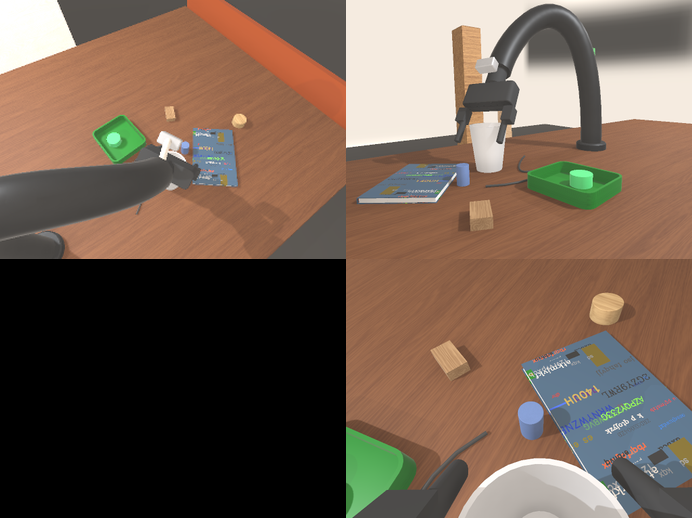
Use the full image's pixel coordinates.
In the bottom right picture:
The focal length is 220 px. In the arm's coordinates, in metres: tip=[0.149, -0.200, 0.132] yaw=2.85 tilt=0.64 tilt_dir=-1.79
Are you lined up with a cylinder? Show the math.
Cylinder: at (531, 420)
Where the gripper would land if lowered vertically: (539, 489)
Error right in the image ≈ -0.004 m
Error up in the image ≈ 0.052 m
Image right, in the arm's axes = (cos(yaw), sin(yaw)) = (cos(2.85), sin(2.85)) = (-0.958, 0.287)
Image up, in the arm's axes = (-sin(yaw), cos(yaw)) = (-0.287, -0.958)
Move = error right * image right + error up * image up = -0.004 * (-0.958, 0.287) + 0.052 * (-0.287, -0.958) = (-0.011, -0.051) m
New position = tip + move = (0.149, -0.200) + (-0.011, -0.051) = (0.138, -0.251) m
Length of the move = sqrt((-0.011)^2 + (-0.051)^2) = 0.052 m
Lined up (within 0.02 m)? 0.052 >= 0.02, so no
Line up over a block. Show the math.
Block: at (450, 360)
Where the gripper would land if lowered vertically: (539, 489)
Error right in the image ≈ -0.104 m
Error up in the image ≈ 0.152 m
Image right, in the arm's axes = (cos(yaw), sin(yaw)) = (cos(2.85), sin(2.85)) = (-0.958, 0.287)
Image up, in the arm's axes = (-sin(yaw), cos(yaw)) = (-0.287, -0.958)
Move = error right * image right + error up * image up = -0.104 * (-0.958, 0.287) + 0.152 * (-0.287, -0.958) = (0.056, -0.175) m
New position = tip + move = (0.149, -0.200) + (0.056, -0.175) = (0.205, -0.375) m
Length of the move = sqrt(0.056^2 + (-0.175)^2) = 0.184 m
Lined up before the move (within 0.02 m)? 0.184 >= 0.02, so no
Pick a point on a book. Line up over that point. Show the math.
Book: at (614, 413)
Where the gripper would land if lowered vertically: (539, 489)
Error right in the image ≈ 0.082 m
Error up in the image ≈ 0.069 m
Image right, in the arm's axes = (cos(yaw), sin(yaw)) = (cos(2.85), sin(2.85)) = (-0.958, 0.287)
Image up, in the arm's axes = (-sin(yaw), cos(yaw)) = (-0.287, -0.958)
Move = error right * image right + error up * image up = 0.082 * (-0.958, 0.287) + 0.069 * (-0.287, -0.958) = (-0.098, -0.043) m
New position = tip + move = (0.149, -0.200) + (-0.098, -0.043) = (0.051, -0.243) m
Length of the move = sqrt((-0.098)^2 + (-0.043)^2) = 0.107 m
Lined up before the move (within 0.02 m)? 0.107 >= 0.02, so no
